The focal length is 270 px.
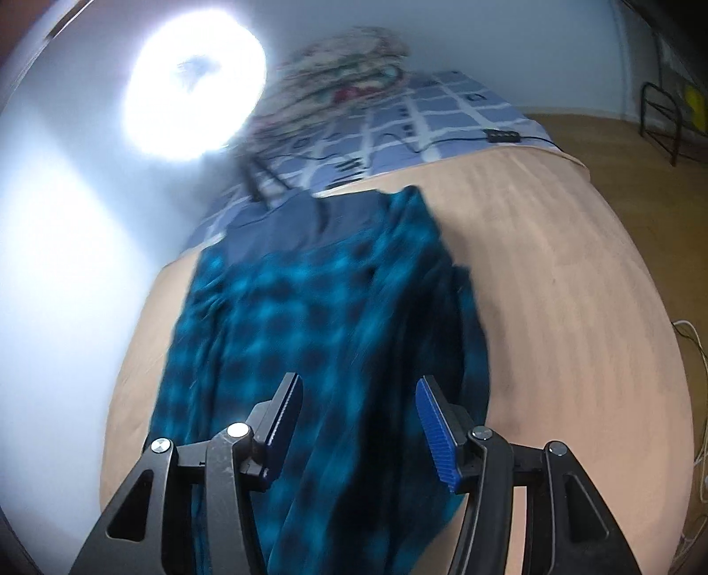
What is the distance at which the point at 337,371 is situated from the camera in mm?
250

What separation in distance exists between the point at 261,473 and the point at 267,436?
0.013 m

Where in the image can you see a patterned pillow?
[349, 58]

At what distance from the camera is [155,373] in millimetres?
389

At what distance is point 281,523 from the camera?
0.577 ft

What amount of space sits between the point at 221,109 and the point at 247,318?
39.5cm

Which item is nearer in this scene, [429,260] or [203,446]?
[203,446]

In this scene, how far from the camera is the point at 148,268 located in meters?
0.590

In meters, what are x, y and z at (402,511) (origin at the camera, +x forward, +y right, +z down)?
(0.147, 0.032, 0.143)

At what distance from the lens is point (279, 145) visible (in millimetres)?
850

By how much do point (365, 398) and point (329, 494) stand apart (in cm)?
7.2

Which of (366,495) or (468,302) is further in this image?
(468,302)

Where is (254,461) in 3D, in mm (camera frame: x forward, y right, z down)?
(65, -29, 45)

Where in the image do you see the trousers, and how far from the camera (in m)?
(332, 319), 0.289 m

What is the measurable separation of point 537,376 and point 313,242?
32.4 centimetres

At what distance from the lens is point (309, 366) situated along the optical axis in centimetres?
26.8

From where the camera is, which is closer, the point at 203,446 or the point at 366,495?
the point at 203,446

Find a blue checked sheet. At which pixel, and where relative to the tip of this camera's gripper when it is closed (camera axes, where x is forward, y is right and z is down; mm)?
[442, 110], offset (430, 229, -554)

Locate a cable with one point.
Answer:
[502, 134]

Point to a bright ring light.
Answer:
(194, 89)

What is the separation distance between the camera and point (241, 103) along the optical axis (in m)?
0.356

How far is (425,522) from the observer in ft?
0.462
